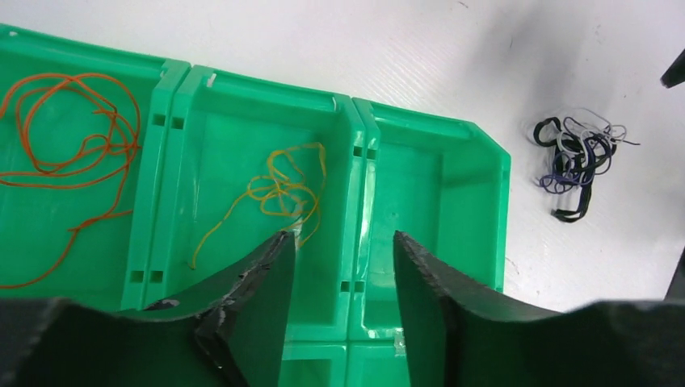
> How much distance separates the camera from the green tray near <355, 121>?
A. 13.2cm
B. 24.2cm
B
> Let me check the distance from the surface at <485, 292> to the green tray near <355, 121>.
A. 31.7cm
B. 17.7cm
B
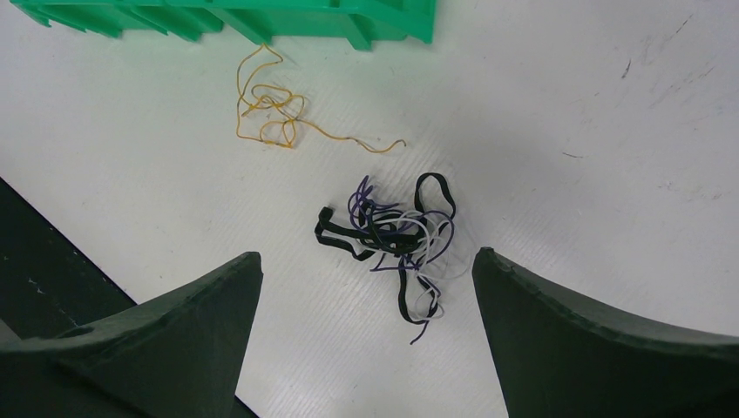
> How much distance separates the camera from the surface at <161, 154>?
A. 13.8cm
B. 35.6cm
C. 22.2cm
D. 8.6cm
B
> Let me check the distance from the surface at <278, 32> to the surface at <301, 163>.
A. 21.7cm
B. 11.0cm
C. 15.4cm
B
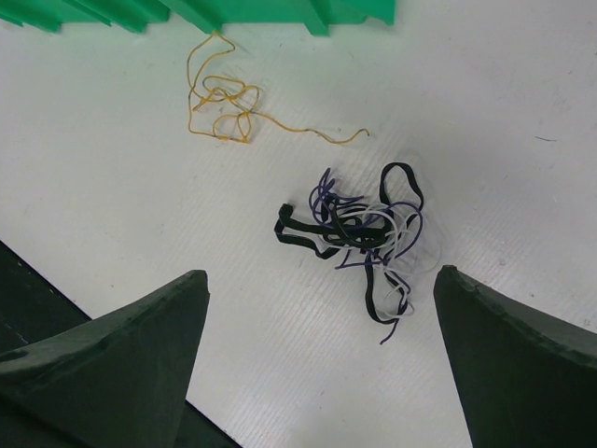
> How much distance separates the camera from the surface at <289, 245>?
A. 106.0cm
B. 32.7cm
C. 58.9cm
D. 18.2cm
B
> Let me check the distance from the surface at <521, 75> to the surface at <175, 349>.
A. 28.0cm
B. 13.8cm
A
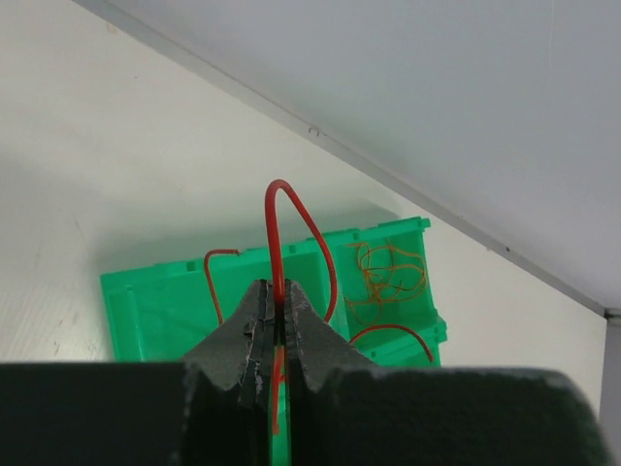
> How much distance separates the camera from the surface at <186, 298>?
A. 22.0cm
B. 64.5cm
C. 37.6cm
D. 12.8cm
C
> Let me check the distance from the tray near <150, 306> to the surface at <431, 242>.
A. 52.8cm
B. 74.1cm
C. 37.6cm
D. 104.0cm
C
